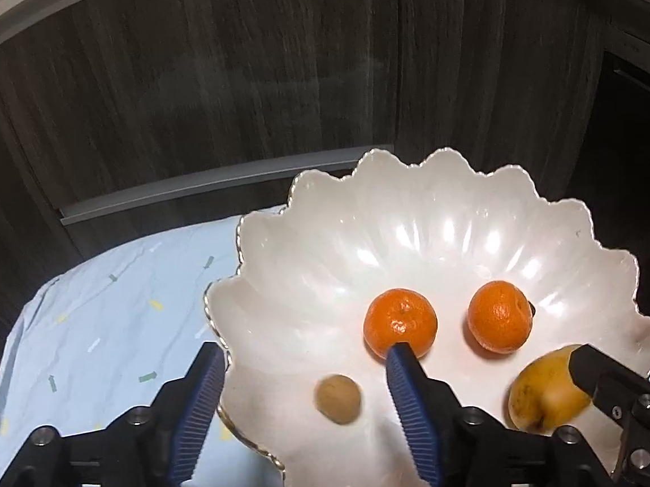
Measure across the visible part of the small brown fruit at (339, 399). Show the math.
Real span ≈ 2.7 cm
Endpoints: (313, 399), (362, 399)
Span in the image = 362 - 313 = 49 px
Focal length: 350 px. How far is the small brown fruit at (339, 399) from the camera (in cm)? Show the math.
Distance = focal length · real span / span in the image = 350 · 2.7 / 49 = 19.3 cm
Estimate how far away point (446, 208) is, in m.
0.270
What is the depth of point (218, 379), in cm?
10.8
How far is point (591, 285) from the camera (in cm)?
19.2
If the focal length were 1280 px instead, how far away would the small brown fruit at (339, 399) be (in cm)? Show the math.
Distance = focal length · real span / span in the image = 1280 · 2.7 / 49 = 70.5 cm
